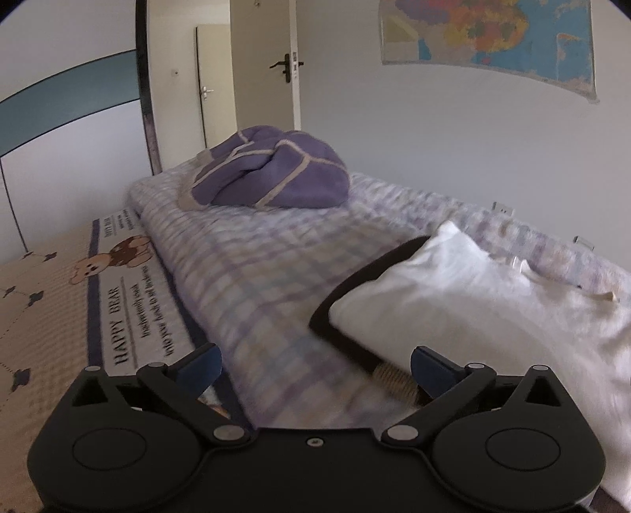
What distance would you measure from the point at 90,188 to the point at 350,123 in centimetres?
145.0

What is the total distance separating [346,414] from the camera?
222 millimetres

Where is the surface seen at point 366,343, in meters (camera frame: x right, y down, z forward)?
(0.041, 0.055, 0.238)

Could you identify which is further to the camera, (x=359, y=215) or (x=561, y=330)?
(x=359, y=215)

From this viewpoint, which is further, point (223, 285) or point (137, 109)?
point (137, 109)

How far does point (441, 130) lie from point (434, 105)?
0.121 meters

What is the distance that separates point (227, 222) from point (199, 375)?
0.433 m

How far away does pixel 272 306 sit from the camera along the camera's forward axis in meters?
0.324

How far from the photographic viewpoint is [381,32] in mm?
1062

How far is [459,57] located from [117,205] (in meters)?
1.820

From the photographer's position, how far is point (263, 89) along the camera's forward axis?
5.479 ft

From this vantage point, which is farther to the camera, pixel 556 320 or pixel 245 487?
pixel 556 320

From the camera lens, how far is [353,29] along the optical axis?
44.70 inches

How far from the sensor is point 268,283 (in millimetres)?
360

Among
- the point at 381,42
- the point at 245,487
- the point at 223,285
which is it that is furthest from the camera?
the point at 381,42

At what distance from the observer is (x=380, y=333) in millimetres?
239

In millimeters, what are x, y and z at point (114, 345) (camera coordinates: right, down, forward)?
(-324, 108, 382)

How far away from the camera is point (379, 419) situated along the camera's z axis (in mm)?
211

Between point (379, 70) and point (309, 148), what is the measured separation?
103.6cm

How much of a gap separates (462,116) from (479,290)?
1078 millimetres

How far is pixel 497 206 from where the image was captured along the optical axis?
3.455 feet

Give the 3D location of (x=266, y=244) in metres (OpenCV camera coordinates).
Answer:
(-0.079, -0.049, 0.450)

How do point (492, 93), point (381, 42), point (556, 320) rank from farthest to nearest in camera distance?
point (381, 42) > point (492, 93) > point (556, 320)
